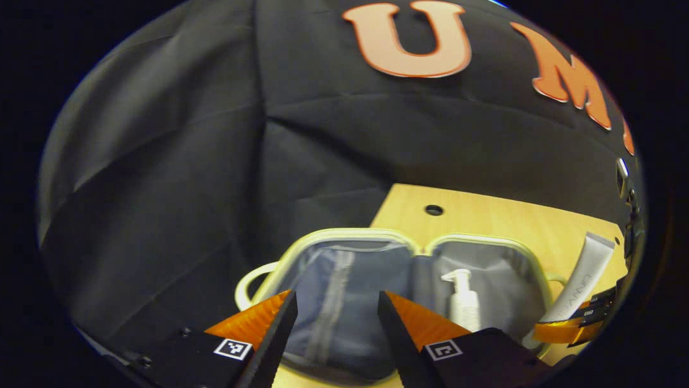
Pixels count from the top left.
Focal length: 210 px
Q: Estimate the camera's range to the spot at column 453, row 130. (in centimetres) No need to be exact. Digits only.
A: 43
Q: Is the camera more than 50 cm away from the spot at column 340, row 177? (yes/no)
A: yes
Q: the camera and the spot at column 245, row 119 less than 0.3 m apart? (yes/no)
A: no
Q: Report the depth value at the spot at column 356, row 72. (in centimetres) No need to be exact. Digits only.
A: 43
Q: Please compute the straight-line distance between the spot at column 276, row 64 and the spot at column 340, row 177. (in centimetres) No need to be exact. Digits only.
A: 47
